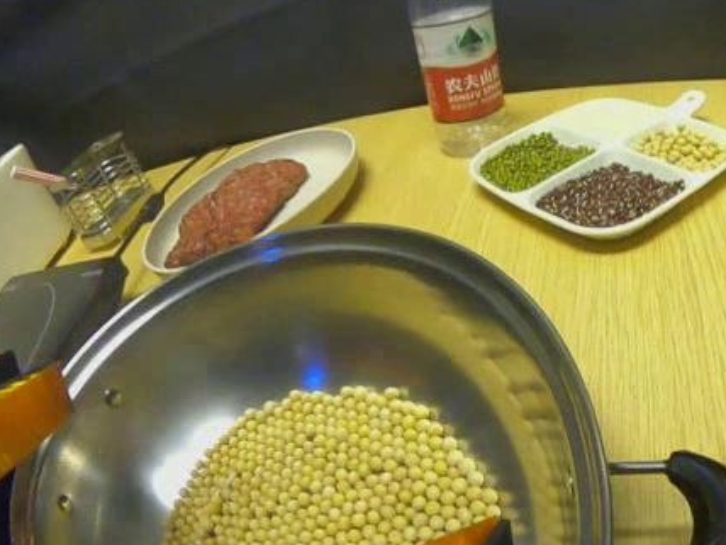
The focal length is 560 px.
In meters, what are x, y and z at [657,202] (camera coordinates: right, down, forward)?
(0.166, -0.048, 0.276)

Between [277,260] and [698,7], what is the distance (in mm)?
427

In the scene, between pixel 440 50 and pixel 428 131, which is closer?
pixel 440 50

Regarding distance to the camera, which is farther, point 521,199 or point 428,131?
point 428,131

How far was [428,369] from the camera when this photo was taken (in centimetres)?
22.8

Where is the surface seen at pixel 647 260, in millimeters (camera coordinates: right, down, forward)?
(150, -8, 259)

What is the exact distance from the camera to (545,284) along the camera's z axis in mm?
279

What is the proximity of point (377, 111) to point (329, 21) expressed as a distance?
0.129 metres

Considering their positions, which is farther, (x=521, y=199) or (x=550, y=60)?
(x=550, y=60)

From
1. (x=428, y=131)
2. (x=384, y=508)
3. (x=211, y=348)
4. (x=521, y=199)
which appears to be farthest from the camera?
(x=428, y=131)

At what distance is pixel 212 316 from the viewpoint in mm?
282

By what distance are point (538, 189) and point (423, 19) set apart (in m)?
0.180

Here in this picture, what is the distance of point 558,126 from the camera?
1.266ft

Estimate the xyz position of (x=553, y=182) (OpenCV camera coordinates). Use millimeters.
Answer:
(118, -66, 326)

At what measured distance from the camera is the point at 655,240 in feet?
0.882

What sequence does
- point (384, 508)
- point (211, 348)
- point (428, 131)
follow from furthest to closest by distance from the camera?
point (428, 131) → point (211, 348) → point (384, 508)

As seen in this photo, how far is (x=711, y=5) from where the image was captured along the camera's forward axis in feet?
1.190

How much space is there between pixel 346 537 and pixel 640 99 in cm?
44.2

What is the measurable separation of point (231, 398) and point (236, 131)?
0.466 metres

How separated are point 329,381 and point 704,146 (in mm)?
291

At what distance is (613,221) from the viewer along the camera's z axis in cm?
27.7

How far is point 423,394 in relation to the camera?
232 millimetres

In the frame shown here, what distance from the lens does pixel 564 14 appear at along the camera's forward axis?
0.429m
